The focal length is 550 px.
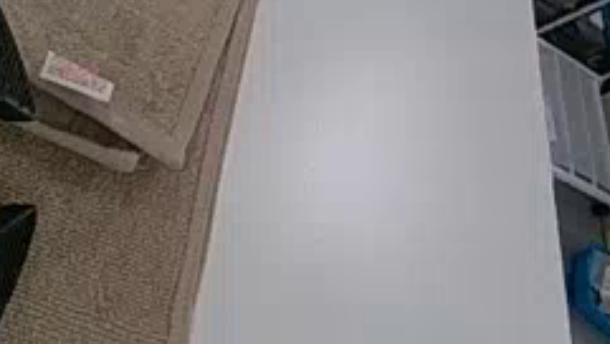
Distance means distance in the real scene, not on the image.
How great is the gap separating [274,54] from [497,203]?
18.0 cm

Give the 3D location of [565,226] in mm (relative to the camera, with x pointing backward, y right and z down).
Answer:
(-1985, 859, 181)

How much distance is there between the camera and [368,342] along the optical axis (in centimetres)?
28.1

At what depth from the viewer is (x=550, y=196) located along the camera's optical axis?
1.374 feet

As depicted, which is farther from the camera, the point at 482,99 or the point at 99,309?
the point at 482,99

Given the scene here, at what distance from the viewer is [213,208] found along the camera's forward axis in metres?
0.246

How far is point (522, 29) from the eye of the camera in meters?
0.480

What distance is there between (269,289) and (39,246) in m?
0.107

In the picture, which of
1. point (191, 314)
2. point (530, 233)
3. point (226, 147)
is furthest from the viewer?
point (530, 233)

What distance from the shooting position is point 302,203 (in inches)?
11.21

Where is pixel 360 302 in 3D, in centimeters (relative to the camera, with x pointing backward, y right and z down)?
(-28.6, 2.7, 6.6)

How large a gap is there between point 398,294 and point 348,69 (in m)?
0.134

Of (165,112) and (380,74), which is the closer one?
(165,112)

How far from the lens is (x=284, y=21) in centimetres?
32.0

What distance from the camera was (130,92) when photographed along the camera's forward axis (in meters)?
0.226

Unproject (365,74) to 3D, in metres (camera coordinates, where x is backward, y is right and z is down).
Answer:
(-0.346, 0.036, -0.060)

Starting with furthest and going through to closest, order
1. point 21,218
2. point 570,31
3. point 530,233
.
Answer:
point 570,31 > point 530,233 > point 21,218

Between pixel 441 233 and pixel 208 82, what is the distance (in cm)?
17.0

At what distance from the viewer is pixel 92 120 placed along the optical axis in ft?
0.689

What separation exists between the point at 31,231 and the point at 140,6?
4.74 inches

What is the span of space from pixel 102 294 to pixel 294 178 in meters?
0.119

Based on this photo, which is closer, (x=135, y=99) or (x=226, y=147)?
(x=135, y=99)

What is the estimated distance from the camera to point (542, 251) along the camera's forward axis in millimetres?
390
